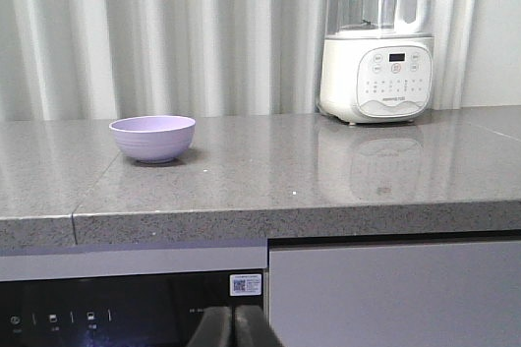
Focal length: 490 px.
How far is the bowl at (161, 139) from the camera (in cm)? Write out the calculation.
Actual size ≈ 11.4 cm
Endpoints: (115, 139), (192, 139)
Size in the image = 192 − 115 = 77 px
Distance = focal length × actual size ÷ size in the image = 490 × 11.4 ÷ 77 = 72.5 cm
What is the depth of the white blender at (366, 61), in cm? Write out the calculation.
Actual size ≈ 21.2 cm
Endpoints: (322, 61), (432, 61)
Size in the image = 432 − 322 = 110 px
Distance = focal length × actual size ÷ size in the image = 490 × 21.2 ÷ 110 = 94.4 cm
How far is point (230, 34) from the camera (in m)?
1.11
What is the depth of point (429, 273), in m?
0.62
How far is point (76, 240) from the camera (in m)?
0.56
